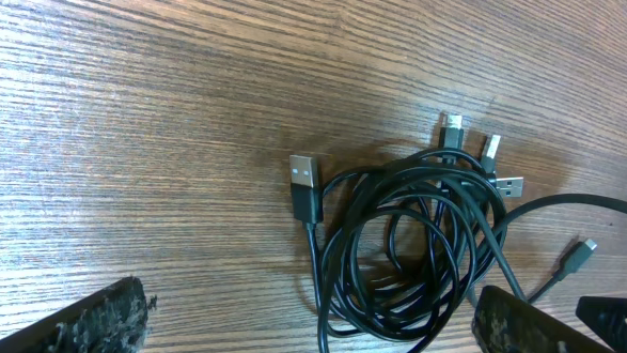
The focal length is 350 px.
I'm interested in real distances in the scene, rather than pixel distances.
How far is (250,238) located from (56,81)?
0.09 meters

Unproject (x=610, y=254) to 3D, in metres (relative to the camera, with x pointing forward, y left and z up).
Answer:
(0.288, -0.251, -0.066)

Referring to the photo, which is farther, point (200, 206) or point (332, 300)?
point (332, 300)

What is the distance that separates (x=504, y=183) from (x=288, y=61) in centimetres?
15.3

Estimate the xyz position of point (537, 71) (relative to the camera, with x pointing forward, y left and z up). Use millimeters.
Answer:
(202, -132, 62)

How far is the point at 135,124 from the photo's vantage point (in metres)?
0.12

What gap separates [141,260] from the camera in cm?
13.5

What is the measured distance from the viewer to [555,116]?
0.22 meters

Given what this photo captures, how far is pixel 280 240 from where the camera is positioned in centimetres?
15.8

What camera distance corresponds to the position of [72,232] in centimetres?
12.3

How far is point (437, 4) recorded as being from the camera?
6.42 inches

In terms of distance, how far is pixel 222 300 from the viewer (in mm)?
153

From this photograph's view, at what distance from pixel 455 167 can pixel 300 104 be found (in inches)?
3.21

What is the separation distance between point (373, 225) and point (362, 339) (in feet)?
0.22

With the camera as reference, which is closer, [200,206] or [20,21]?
[20,21]

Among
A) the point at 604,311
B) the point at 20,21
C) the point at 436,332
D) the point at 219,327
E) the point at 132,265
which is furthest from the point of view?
the point at 604,311

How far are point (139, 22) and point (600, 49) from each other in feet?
0.88

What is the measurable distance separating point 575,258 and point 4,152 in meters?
0.34

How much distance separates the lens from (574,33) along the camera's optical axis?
20.8 cm

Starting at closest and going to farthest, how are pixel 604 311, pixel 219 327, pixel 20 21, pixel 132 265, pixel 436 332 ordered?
pixel 20 21 < pixel 132 265 < pixel 219 327 < pixel 436 332 < pixel 604 311

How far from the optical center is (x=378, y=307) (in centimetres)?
17.6

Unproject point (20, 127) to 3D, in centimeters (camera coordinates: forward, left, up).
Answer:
(11.0, 9.3, 1.5)

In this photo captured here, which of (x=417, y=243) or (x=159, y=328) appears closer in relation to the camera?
(x=159, y=328)
